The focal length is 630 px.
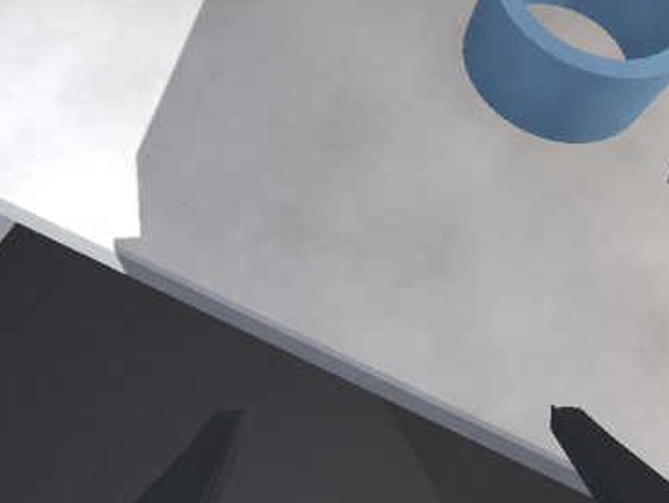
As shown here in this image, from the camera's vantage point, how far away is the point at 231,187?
0.855 ft

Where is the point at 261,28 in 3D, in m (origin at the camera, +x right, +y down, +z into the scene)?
(-0.034, -0.106, 0.294)

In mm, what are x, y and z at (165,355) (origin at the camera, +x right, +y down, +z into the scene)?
(-288, 175, 1101)

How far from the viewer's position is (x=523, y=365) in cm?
24.3

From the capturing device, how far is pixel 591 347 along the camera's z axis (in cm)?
24.8

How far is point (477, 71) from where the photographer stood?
0.285m

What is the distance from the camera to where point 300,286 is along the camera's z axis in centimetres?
24.7

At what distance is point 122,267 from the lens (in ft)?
0.868

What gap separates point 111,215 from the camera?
25.1cm

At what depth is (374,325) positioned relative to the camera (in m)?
0.244

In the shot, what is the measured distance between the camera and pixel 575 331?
25.0 centimetres
